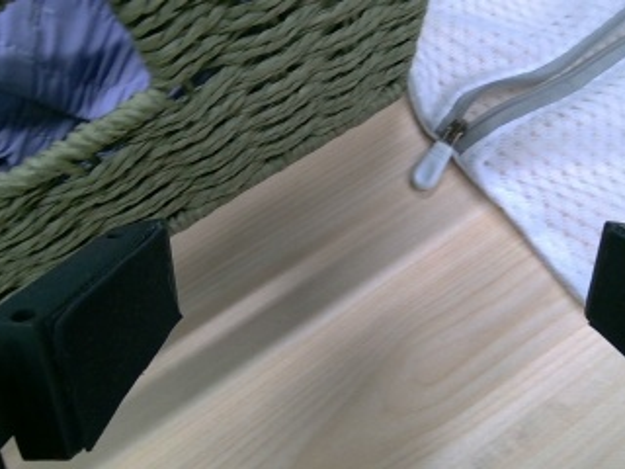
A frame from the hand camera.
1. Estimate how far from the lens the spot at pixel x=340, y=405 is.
Estimated at 5.8 inches.
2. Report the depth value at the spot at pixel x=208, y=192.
6.2 inches from the camera.
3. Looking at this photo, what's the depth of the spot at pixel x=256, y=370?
6.0 inches.
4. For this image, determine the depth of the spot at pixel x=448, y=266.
The depth is 6.2 inches.
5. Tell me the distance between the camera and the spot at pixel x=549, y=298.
About 5.9 inches from the camera.
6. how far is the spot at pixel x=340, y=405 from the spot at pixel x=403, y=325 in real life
Close to 1.4 inches.
